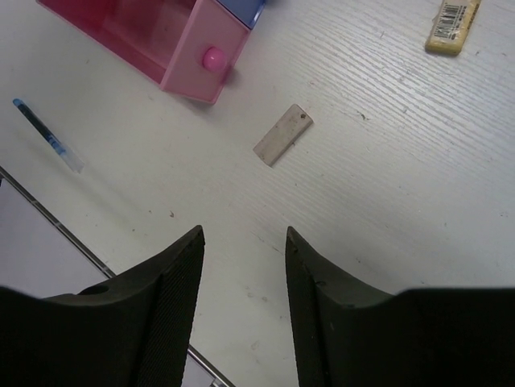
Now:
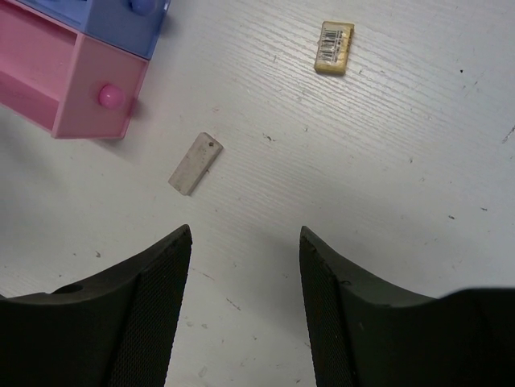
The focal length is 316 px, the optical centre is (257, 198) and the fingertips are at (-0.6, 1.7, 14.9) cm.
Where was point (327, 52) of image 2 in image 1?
[444, 28]
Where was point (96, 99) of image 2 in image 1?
[201, 60]
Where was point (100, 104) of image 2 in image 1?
[202, 66]
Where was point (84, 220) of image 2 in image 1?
[163, 180]
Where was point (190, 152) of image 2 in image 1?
[280, 122]
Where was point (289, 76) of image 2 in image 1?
[395, 54]
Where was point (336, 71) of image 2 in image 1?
[451, 50]
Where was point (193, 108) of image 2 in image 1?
[288, 80]
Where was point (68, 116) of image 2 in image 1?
[176, 72]
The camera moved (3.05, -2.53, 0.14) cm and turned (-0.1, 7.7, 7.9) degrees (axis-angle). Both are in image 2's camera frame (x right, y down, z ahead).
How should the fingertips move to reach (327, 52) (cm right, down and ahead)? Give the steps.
Same point in image 1: (444, 28)
Lens distortion: small
Corrected for the turn = (444, 28) rotated by (0.1, -7.7, -7.9) degrees = (368, 18)
Shift in x = 368 - 327 = 41 px
Pixels from centre = 368 - 257 = 111 px
Depth = (focal length × move right - pixels from centre × move ahead) / shift = (316 × 3.05 - 111 × 0.14) / 41 = (963.8 - 15.54) / 41 = 948.26 / 41 = 23.1 cm
Right of the camera = (x - centre x) × depth / focal length = (327 - 257) × 23.1 / 316 = 5.1 cm
Down from the camera = (y - centre y) × depth / focal length = (52 - 198) × 23.1 / 316 = -10.7 cm
Offset = (right, down, depth) - fingertips = (5.1, -10.7, 23.1) - (-0.6, 1.7, 14.9) = (5.7, -12.4, 8.2) cm
Would closing now pinch that exact spot? no
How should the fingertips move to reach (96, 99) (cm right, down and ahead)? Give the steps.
Same point in image 1: (201, 60)
Lens distortion: small
Corrected for the turn = (201, 60) rotated by (0.1, -7.7, -7.9) degrees = (136, 66)
Shift in x = 136 - 96 = 40 px
Pixels from centre = 136 - 257 = -121 px
Depth = (focal length × move right - pixels from centre × move ahead) / shift = (316 × 3.05 - (-121) × 0.14) / 40 = (963.8 - (-16.94)) / 40 = 980.74 / 40 = 24.5 cm
Right of the camera = (x - centre x) × depth / focal length = (96 - 257) × 24.5 / 316 = -12.5 cm
Down from the camera = (y - centre y) × depth / focal length = (99 - 198) × 24.5 / 316 = -7.7 cm
Offset = (right, down, depth) - fingertips = (-12.5, -7.7, 24.5) - (-0.6, 1.7, 14.9) = (-11.9, -9.4, 9.6) cm
Would closing now pinch that exact spot? no
